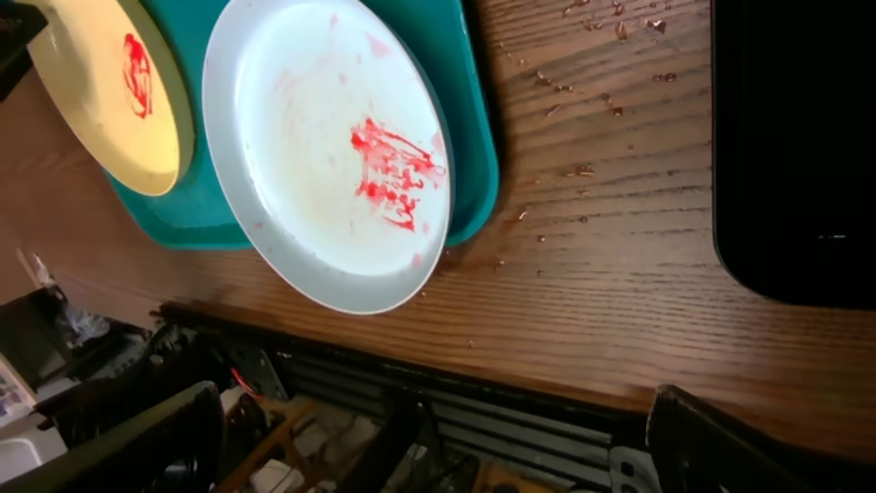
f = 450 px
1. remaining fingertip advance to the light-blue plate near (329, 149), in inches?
Something like 7.7 in.
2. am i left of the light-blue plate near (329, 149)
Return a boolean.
False
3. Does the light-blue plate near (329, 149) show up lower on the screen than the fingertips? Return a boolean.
False.
